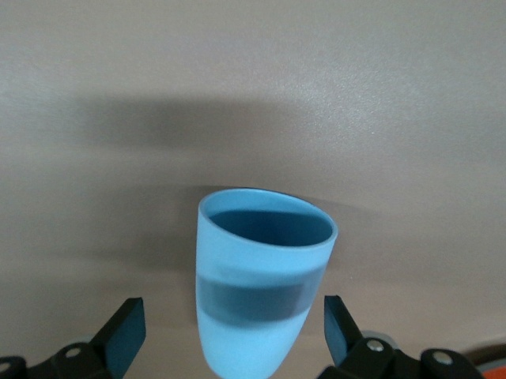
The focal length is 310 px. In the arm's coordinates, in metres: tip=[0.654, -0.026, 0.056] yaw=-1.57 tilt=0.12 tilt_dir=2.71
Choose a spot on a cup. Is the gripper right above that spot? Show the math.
Cup: pixel (261, 276)
Spot straight below the gripper: (234, 301)
Gap right in the image ≈ 0.015 m
Gap up in the image ≈ 0.022 m
Image right, in the arm's axes = (cos(yaw), sin(yaw)) = (cos(-1.57), sin(-1.57)) = (0.001, -1.000)
Image up, in the arm's axes = (-sin(yaw), cos(yaw)) = (1.000, 0.001)
Move = gap right × image right + gap up × image up = 0.015 × (0.001, -1.000) + 0.022 × (1.000, 0.001) = (0.022, -0.015) m
Goal = tip + move = (0.654, -0.026) + (0.022, -0.015) = (0.676, -0.041) m
Length of the move = √(0.022² + (-0.015)²) = 0.027 m
Lined up (within 0.02 m)? 0.027 ≥ 0.02, so no
